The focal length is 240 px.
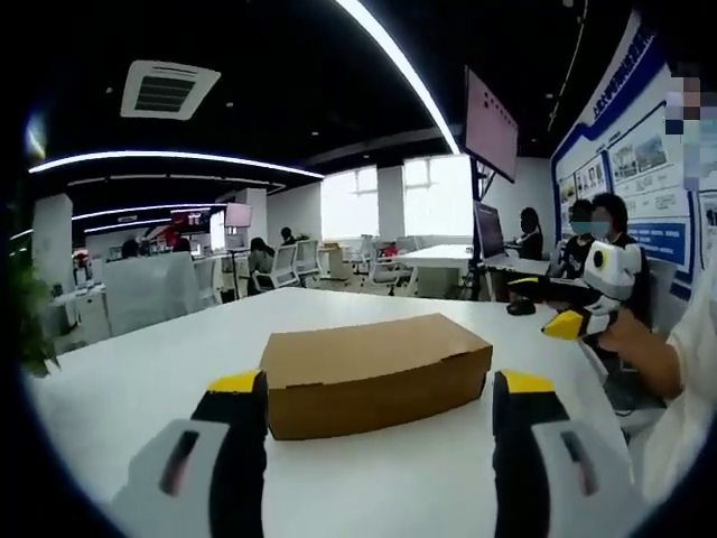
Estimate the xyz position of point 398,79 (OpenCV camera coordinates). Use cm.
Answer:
(27.8, -240.3, 220.0)

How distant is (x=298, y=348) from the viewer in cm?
30.1

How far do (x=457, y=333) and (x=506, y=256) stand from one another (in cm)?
94.7

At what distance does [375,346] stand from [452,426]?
153mm

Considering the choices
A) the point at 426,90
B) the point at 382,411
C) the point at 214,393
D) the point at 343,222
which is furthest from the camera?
the point at 343,222

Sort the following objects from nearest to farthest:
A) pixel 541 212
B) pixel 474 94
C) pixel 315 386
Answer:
pixel 315 386 < pixel 474 94 < pixel 541 212

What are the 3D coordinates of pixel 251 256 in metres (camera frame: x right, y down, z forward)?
(-1.665, -0.212, 2.840)

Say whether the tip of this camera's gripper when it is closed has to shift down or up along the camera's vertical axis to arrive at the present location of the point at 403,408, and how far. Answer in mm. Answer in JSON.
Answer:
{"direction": "down", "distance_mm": 117}

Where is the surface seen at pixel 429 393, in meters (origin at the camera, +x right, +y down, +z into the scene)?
(0.066, 0.151, 0.259)

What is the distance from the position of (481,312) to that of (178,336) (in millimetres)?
906

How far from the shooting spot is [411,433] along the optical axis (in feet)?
0.806

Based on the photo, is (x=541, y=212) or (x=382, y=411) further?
(x=541, y=212)

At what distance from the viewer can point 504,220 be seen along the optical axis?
13.648ft

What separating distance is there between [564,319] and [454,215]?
480.8 centimetres

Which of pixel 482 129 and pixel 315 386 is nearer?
pixel 315 386

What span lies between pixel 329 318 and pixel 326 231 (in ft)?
17.654

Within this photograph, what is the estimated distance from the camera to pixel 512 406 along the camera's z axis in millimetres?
64

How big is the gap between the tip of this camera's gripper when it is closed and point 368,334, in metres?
0.225

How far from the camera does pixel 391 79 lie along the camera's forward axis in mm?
2200

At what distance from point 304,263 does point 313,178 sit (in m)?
3.019

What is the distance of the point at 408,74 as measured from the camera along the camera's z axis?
5.562ft

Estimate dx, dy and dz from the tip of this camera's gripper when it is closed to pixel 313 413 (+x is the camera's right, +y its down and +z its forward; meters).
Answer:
(-0.068, 0.108, 0.100)

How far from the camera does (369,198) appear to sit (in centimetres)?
528.0

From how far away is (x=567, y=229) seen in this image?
3.013 metres

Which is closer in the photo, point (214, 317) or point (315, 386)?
point (315, 386)

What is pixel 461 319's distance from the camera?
2.018 ft

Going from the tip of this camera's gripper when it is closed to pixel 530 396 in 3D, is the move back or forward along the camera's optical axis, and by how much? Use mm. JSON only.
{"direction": "back", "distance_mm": 59}
